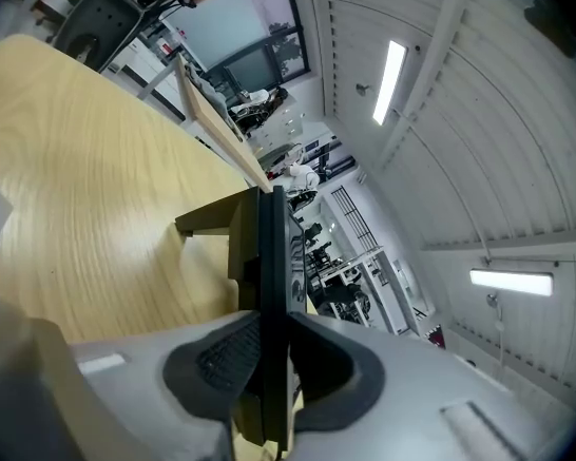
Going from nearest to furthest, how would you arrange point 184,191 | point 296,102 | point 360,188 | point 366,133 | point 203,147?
point 184,191 < point 203,147 < point 296,102 < point 366,133 < point 360,188

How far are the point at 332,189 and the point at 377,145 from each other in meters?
3.258

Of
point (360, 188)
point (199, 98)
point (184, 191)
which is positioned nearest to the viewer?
point (184, 191)

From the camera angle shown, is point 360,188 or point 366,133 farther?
point 360,188

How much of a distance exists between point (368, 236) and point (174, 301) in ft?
19.377

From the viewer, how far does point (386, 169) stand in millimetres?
2343

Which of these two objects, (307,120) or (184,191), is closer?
(184,191)

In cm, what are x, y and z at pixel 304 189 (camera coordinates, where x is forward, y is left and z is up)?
(184.5, -19.5, 48.2)

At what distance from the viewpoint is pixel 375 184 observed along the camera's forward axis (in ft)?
8.591

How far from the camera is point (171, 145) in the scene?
0.154 m

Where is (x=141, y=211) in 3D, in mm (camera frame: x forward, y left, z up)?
(81, 97, 13)

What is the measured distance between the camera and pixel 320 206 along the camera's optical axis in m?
5.622

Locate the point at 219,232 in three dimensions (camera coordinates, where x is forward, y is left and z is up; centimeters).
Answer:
(10.2, 4.6, -0.1)

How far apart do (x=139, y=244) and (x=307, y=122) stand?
356.6 cm

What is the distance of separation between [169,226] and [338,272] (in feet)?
7.264

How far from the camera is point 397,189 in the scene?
2355 millimetres

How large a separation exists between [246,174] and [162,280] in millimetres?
671

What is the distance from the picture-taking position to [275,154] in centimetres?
314.0

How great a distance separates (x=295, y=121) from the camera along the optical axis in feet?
7.559

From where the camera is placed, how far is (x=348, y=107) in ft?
7.342

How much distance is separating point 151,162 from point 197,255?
9.7 centimetres

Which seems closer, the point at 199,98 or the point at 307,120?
the point at 199,98

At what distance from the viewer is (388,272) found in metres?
2.215
